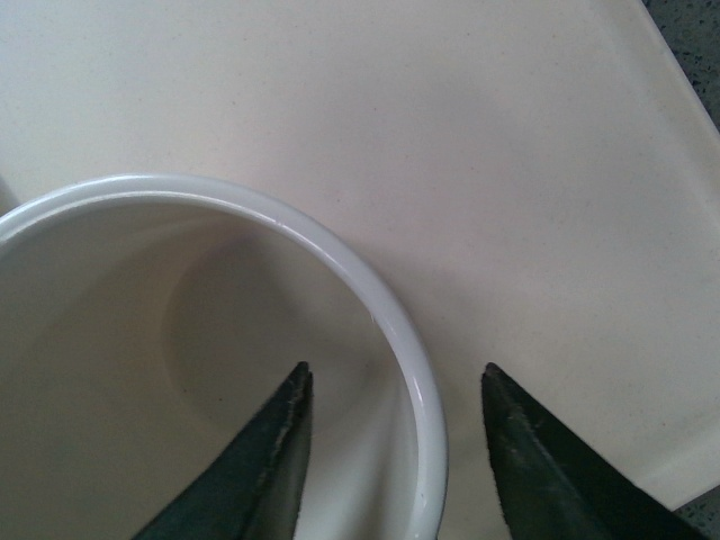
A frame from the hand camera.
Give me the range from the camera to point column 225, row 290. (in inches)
6.0 in

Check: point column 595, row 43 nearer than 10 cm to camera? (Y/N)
N

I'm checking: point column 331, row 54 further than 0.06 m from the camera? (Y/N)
Y

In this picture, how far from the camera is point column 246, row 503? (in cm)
6.1 cm

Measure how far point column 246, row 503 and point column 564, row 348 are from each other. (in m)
0.129 m

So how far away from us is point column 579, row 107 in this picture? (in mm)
150 mm

